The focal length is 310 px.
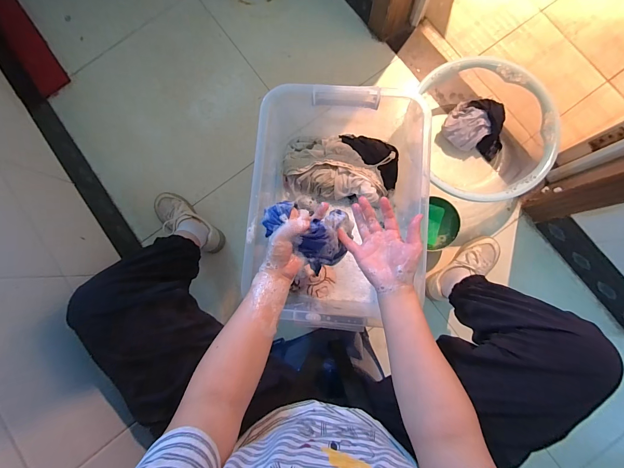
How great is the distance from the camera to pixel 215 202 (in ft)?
2.986

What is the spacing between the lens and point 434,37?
0.965 m

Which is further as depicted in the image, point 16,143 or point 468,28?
point 468,28

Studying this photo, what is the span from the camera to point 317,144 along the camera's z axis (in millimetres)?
793

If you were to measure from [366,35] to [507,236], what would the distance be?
29.19 inches

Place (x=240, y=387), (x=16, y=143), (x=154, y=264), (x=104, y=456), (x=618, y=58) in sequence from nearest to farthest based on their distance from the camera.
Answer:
(x=240, y=387), (x=104, y=456), (x=154, y=264), (x=16, y=143), (x=618, y=58)

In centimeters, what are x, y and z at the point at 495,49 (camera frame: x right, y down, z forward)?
(57.1, -57.4, 95.1)

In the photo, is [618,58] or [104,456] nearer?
[104,456]

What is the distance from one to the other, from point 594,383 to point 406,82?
80.5 cm

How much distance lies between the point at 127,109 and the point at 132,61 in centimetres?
16.9

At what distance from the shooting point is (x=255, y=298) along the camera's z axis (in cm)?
45.8

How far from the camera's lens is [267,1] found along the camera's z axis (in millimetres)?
981

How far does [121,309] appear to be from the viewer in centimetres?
43.9

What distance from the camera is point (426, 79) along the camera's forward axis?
0.805m

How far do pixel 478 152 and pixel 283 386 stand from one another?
823 millimetres

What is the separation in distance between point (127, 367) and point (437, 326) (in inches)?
29.07

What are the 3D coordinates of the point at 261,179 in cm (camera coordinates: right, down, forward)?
(-10.2, -11.0, 61.6)

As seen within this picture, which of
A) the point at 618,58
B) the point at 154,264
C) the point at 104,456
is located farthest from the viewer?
the point at 618,58

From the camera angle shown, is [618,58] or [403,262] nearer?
[403,262]

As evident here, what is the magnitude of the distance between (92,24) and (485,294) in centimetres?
139.0

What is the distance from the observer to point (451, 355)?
1.642ft

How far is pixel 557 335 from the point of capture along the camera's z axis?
0.429 metres

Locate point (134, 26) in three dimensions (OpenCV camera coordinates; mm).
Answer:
(-588, -686, 1011)
